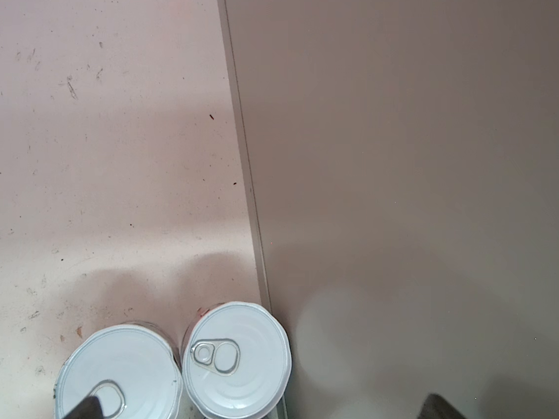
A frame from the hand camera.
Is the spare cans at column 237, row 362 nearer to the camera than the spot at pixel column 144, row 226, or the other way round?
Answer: For the spot at pixel column 144, row 226 versus the spare cans at column 237, row 362, closer to the camera is the spare cans at column 237, row 362.
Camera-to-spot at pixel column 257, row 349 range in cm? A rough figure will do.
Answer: The spot at pixel column 257, row 349 is at a depth of 22 cm.
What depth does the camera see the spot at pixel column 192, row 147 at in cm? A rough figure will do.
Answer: Looking through the camera, the spot at pixel column 192, row 147 is about 31 cm away.
